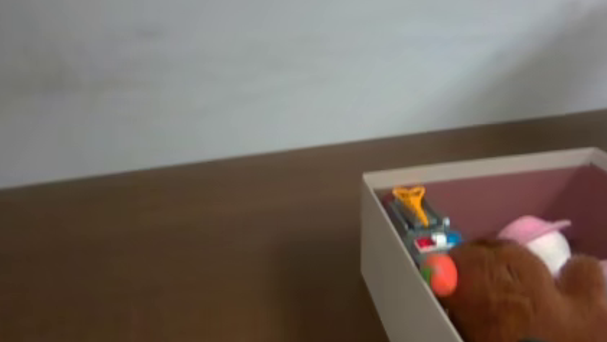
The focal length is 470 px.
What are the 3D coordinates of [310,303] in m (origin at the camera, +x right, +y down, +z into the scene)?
(0.005, 0.105, 0.365)

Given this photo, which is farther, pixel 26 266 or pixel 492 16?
pixel 492 16

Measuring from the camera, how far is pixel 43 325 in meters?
0.352

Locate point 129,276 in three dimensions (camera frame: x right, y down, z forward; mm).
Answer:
(-155, 93, 405)

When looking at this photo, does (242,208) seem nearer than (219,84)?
Yes

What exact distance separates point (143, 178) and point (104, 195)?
55mm

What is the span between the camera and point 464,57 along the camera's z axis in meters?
0.634

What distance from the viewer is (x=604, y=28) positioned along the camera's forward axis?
0.661m

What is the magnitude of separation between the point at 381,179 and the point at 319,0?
295 mm

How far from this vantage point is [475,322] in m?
0.253

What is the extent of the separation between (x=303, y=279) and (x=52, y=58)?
1.250ft

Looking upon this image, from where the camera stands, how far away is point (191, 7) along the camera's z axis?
1.762 feet

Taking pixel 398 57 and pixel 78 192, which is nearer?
pixel 78 192

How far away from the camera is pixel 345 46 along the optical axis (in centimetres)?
59.4

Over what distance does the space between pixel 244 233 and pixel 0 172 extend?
0.336 metres

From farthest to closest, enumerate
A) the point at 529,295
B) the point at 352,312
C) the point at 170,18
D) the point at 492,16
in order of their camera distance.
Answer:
the point at 492,16
the point at 170,18
the point at 352,312
the point at 529,295

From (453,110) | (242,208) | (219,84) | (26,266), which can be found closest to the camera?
(26,266)

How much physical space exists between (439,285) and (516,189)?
5.91 inches

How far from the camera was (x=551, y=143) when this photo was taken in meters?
0.620

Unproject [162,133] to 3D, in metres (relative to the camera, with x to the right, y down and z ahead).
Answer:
(-0.178, -0.046, 0.588)

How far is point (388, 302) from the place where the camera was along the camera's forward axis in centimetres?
32.3

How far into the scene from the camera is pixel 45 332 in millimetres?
346

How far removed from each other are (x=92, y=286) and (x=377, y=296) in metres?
0.242
